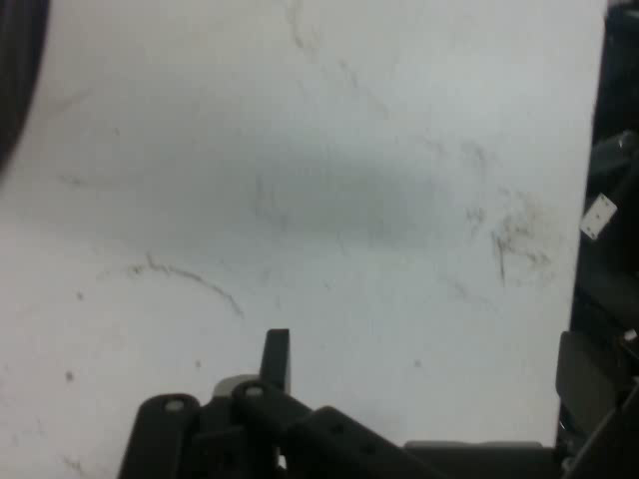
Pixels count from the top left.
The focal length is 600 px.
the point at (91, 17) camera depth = 28 centimetres
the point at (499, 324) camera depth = 30 centimetres
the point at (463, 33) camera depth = 31 centimetres
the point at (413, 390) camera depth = 29 centimetres
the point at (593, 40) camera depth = 31 centimetres
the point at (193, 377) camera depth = 28 centimetres
